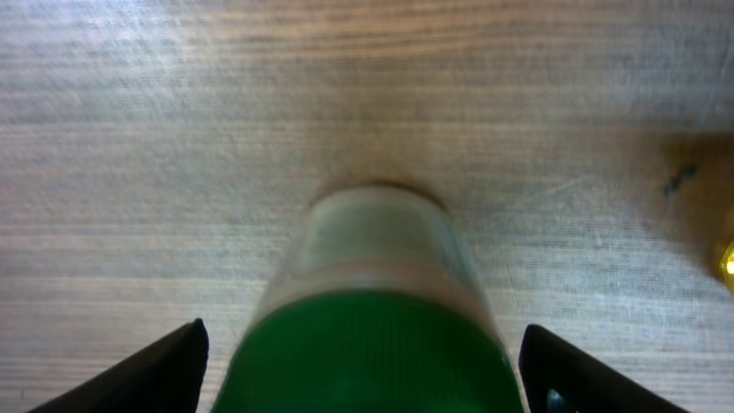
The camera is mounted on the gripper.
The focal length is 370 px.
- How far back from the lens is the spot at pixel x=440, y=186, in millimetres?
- about 129 millimetres
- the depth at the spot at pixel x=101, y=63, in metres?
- about 0.119 metres
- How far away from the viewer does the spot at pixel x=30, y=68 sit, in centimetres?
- about 12.1 centimetres
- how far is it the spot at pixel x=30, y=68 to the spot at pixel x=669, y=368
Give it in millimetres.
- about 268 millimetres
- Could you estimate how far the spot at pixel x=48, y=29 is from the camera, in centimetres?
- about 11.5 centimetres
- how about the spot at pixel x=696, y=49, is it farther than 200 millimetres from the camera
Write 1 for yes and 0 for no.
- 0
